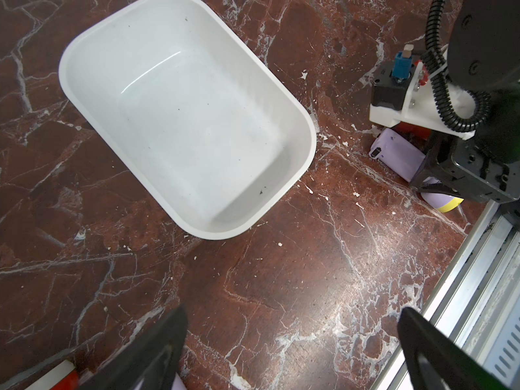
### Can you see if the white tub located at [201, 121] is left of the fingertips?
yes

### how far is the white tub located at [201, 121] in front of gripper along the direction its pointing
227 mm.

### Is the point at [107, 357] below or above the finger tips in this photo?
Below.

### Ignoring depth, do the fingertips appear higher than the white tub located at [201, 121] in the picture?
No.

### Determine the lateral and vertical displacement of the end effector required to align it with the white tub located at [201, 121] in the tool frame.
Left 116 mm, then up 39 mm.

